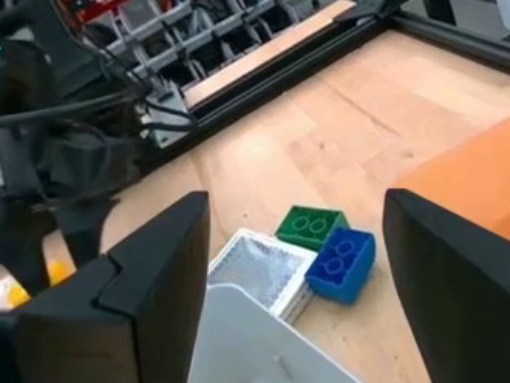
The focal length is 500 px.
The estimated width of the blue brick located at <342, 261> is 0.038 metres.
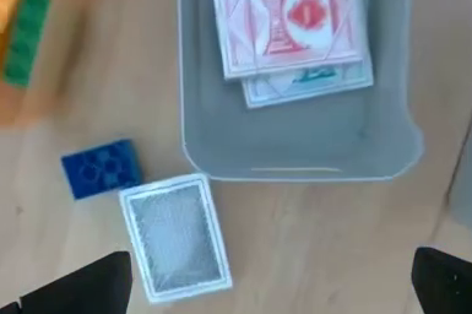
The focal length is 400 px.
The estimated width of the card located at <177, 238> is 0.067 metres.
